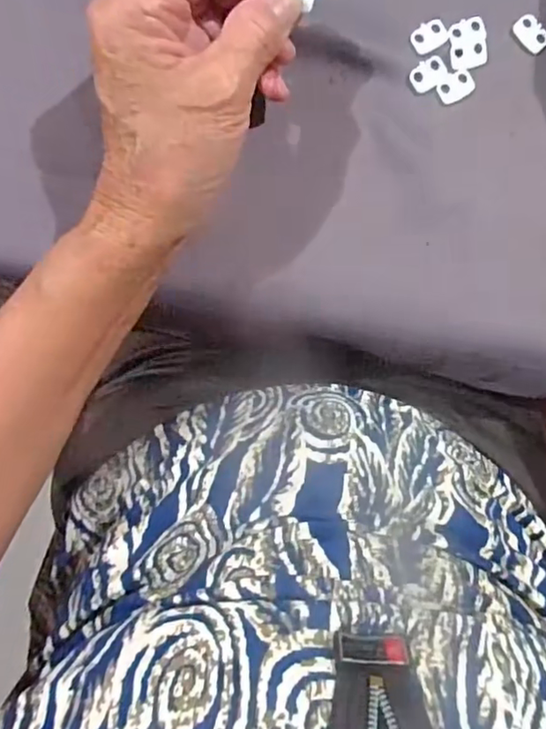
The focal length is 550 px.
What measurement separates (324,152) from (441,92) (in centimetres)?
6.6

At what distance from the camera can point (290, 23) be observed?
0.222 metres

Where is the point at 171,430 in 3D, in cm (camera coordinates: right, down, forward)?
(-5.9, 3.9, 33.8)

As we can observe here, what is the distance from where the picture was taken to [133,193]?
217 mm

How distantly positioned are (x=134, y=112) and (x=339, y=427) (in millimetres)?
180

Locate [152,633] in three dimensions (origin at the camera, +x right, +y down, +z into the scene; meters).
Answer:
(-0.043, 0.098, 0.211)

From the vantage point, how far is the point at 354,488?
271mm

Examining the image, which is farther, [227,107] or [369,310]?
[369,310]

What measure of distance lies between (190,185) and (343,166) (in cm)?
9.0

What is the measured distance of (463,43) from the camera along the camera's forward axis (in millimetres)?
257

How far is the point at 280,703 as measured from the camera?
0.599ft

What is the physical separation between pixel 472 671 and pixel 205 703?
9.5 cm

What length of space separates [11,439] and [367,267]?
18.1cm

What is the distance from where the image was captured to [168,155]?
0.693 ft

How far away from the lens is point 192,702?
0.183 meters

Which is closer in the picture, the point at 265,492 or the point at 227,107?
the point at 227,107

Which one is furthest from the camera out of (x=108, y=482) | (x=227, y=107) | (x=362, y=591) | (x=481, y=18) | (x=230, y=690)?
(x=108, y=482)

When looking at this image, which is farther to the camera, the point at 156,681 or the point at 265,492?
the point at 265,492

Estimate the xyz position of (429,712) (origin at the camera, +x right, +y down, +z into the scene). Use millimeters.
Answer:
(53, 117, 184)

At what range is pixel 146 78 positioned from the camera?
0.676 feet

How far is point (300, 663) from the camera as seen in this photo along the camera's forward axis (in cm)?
19.5

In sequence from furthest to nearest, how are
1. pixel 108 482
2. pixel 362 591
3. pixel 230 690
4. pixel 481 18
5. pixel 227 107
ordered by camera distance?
pixel 108 482 > pixel 481 18 > pixel 362 591 > pixel 227 107 > pixel 230 690

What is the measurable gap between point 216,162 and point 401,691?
205mm
